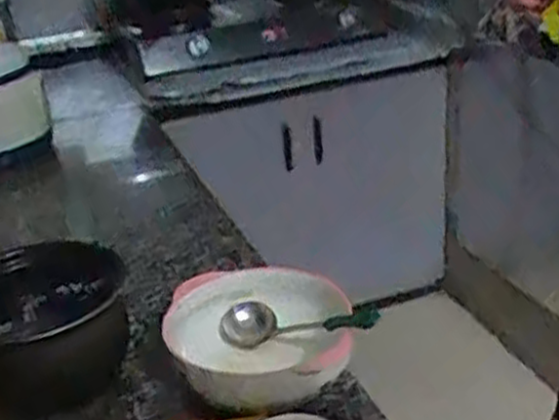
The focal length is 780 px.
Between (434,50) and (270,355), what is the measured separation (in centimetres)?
147.3

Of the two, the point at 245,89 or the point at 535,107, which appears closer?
the point at 535,107

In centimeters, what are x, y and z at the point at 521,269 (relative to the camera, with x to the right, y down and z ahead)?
(58.0, 14.2, 187.4)

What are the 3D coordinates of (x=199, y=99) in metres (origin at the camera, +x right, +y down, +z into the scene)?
(-0.204, -0.282, 1.976)

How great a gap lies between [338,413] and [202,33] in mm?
1460

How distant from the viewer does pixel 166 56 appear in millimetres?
1951

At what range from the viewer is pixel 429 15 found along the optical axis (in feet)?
6.91

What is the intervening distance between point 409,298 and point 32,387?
1573mm

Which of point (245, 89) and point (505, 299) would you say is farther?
point (245, 89)

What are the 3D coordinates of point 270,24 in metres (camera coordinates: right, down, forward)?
(-0.026, -0.534, 2.244)

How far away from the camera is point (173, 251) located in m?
1.13

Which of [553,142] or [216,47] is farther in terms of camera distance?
[216,47]

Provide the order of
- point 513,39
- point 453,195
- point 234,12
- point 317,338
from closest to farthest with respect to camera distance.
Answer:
point 317,338 → point 513,39 → point 453,195 → point 234,12

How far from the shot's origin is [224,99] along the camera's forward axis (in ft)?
6.71

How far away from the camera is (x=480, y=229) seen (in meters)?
1.97

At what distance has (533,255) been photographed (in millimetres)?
1906

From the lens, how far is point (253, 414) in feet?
2.52

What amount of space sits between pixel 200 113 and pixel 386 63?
0.54m

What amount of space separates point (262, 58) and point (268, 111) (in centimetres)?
16.3

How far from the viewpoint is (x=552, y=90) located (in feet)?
6.00

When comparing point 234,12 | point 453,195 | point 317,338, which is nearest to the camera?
point 317,338

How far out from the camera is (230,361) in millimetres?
866

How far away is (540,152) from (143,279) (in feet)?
3.75
